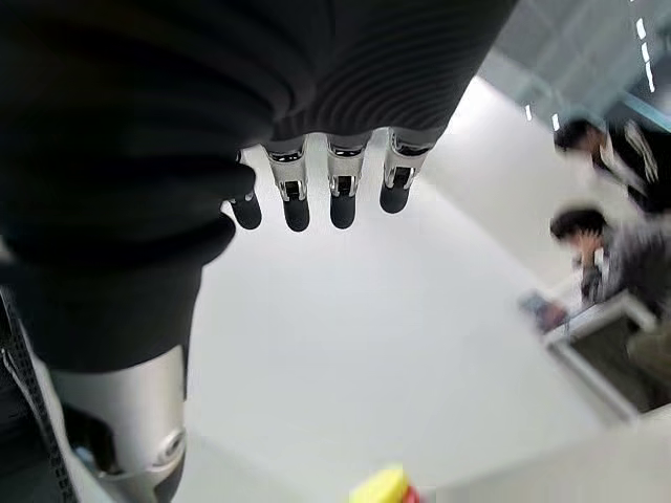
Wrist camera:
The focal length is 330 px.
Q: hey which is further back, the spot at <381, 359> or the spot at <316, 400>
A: The spot at <381, 359>.
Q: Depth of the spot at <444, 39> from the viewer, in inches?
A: 2.6 inches.
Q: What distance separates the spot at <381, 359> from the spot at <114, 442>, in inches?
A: 48.4 inches.
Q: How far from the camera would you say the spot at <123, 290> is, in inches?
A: 2.3 inches.
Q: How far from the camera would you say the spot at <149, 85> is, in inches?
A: 1.9 inches.
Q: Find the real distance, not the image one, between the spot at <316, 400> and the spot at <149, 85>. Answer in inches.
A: 41.7 inches.
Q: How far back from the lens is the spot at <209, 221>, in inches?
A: 2.5 inches.
